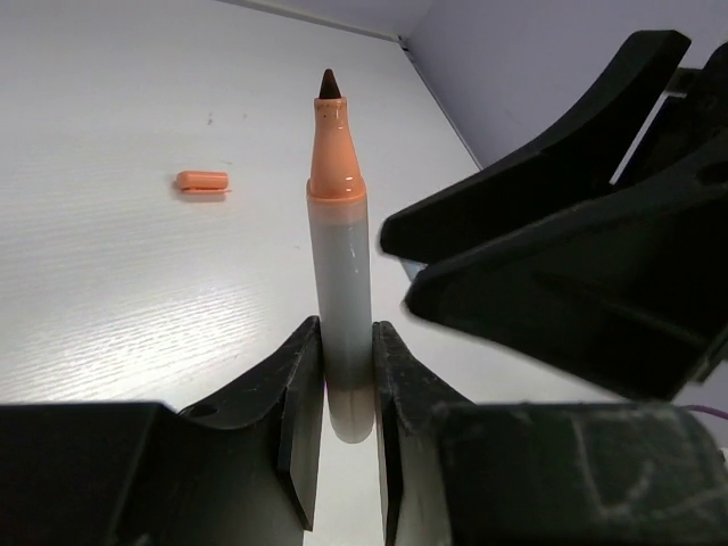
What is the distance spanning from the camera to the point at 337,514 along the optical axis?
0.33 meters

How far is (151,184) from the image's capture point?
1.223ft

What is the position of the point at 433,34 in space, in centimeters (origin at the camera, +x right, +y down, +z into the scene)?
(12.5, -46.0, 82.9)

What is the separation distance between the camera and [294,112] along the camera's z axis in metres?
0.53

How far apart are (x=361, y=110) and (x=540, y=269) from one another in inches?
21.89

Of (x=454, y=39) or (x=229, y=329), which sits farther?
(x=454, y=39)

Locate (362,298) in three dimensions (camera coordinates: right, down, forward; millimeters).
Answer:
(-1, 5, 113)

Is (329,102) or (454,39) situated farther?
(454,39)

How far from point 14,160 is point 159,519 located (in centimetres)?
38.8

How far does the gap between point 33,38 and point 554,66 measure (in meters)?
0.68

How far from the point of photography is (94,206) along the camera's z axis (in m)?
0.34

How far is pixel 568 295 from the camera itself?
0.397ft

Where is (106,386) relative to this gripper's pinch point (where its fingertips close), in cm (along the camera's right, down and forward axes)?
(-16.2, 5.2, 13.5)

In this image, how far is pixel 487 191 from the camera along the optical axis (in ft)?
0.50

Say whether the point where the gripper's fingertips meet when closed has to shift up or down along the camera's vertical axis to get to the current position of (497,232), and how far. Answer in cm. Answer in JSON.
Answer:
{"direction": "up", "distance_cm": 3.3}

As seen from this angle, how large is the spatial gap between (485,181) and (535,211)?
0.076 feet

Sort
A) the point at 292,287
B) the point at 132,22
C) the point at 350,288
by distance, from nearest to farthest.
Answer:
the point at 350,288, the point at 292,287, the point at 132,22

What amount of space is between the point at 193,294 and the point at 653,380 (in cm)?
31.2

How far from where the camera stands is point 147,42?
0.45 meters

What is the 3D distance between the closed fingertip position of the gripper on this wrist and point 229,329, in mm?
229

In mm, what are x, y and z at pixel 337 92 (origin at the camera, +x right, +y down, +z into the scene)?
(-7, -40, 96)

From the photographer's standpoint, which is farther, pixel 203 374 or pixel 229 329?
pixel 229 329

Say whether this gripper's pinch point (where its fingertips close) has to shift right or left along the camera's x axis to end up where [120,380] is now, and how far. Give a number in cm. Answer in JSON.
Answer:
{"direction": "left", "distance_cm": 15.7}

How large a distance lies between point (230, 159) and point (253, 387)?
391mm

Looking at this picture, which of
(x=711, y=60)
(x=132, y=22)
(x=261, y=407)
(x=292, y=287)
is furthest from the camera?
(x=132, y=22)

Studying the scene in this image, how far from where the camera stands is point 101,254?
0.32 metres

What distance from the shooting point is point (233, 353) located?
34.5 centimetres
